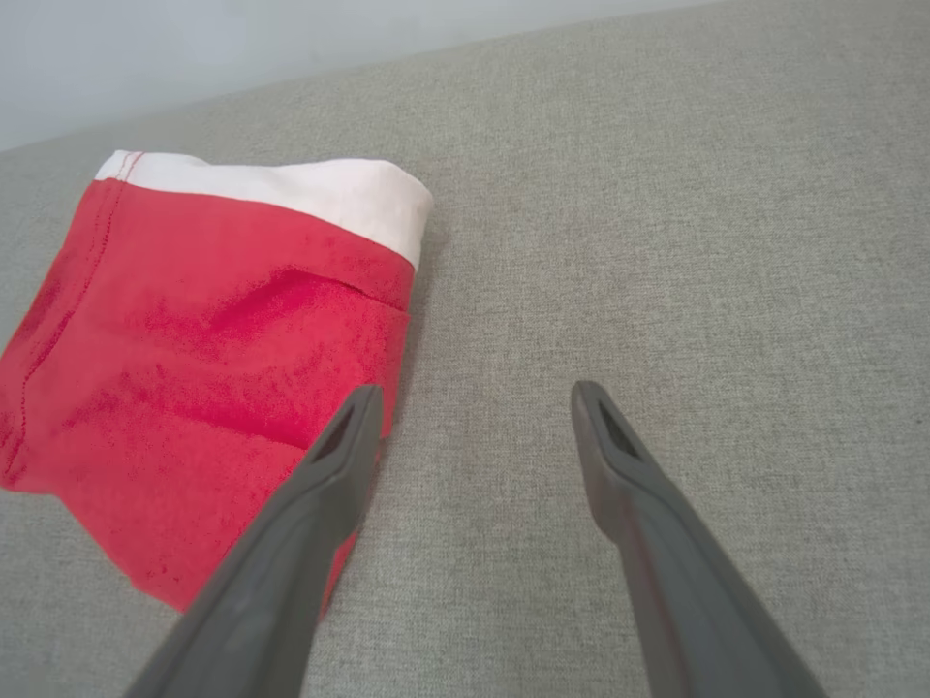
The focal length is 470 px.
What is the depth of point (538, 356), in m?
0.194
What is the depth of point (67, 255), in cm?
20.1
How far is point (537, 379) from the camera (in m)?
0.191
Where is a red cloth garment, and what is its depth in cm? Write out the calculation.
Position in the image: (216, 316)
Edges: (112, 558), (310, 164)
Span in pixels = sqrt((310 - 112)^2 + (558 - 164)^2) = 441 px
Physical span: about 16.7 cm
Depth = focal length * physical span / span in pixels = 470 * 16.7 / 441 = 17.8 cm
